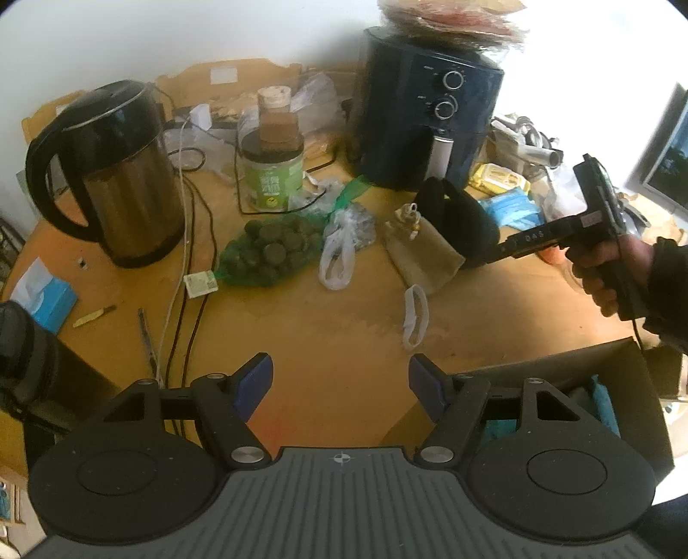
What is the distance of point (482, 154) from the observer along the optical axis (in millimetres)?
644

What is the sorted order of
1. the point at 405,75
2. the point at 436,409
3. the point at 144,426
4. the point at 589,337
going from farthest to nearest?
the point at 589,337
the point at 405,75
the point at 436,409
the point at 144,426

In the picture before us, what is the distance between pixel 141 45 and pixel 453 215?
885mm

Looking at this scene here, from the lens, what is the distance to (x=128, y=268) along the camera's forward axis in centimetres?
40.8

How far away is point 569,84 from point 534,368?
95.0 cm

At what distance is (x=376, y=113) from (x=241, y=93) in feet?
1.408

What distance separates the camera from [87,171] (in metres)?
0.270

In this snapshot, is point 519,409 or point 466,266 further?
point 466,266

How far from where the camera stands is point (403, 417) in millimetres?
331

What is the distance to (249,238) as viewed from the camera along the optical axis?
41.5 cm

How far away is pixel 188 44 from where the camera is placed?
575mm

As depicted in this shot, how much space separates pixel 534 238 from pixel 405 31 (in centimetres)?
35.2

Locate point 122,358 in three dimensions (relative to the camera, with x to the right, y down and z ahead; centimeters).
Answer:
(-27.6, 9.3, 32.8)

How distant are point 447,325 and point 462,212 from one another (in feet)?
0.507

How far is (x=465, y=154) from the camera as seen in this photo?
50.0 cm

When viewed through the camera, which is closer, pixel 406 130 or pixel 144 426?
pixel 144 426

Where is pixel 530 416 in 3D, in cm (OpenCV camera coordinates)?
(4.7, 3.3, 6.5)

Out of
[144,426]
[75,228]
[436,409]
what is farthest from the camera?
[75,228]

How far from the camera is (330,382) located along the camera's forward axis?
0.349 m

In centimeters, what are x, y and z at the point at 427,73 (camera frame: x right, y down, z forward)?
(12.5, -30.6, 37.6)

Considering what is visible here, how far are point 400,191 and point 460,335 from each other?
0.960 feet

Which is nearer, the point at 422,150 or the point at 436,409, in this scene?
the point at 436,409

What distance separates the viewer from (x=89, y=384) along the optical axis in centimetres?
19.3
